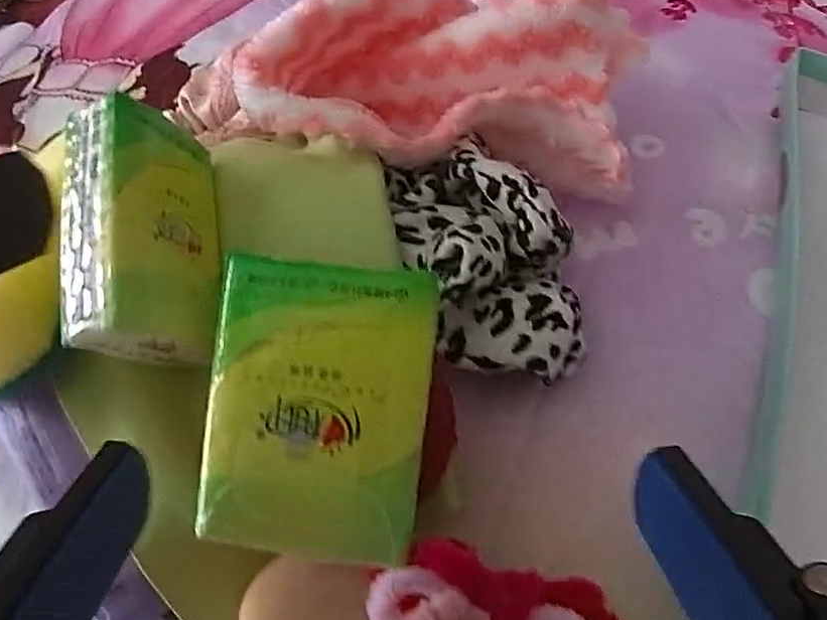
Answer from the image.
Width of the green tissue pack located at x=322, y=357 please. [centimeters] roughly 4.5 centimeters
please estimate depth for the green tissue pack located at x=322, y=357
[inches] roughly 4.9 inches
